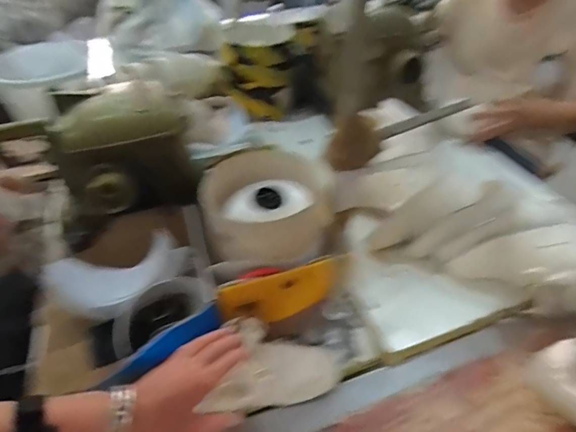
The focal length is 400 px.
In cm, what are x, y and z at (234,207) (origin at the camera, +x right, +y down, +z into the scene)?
(-9.1, -1.4, 67.6)

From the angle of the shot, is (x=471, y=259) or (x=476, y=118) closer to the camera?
(x=471, y=259)

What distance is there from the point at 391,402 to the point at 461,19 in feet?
4.261

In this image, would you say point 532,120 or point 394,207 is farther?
point 532,120

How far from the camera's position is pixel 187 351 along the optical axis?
0.446 metres

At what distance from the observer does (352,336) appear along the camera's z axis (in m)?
0.657

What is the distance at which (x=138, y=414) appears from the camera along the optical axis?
1.190 feet

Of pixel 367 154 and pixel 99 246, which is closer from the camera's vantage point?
pixel 367 154

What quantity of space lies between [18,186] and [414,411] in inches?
31.45

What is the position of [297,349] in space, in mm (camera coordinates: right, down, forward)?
(14, 195, 577)

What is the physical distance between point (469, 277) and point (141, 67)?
100.1 cm

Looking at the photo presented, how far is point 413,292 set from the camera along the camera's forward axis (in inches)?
27.50

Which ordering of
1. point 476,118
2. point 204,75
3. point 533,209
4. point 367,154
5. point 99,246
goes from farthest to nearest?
point 204,75, point 476,118, point 99,246, point 533,209, point 367,154

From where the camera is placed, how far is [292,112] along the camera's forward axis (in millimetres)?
1172

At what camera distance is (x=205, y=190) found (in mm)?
620

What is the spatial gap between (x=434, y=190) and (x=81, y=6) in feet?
6.226

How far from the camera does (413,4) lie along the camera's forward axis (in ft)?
3.433

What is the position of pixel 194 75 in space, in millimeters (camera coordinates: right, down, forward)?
(-270, -404, 1146)

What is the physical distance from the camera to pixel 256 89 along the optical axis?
3.629 feet

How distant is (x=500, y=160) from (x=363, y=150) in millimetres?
776

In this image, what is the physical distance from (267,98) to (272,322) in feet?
2.268

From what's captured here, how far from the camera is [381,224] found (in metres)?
0.728

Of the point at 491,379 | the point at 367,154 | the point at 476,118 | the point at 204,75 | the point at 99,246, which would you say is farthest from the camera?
the point at 204,75
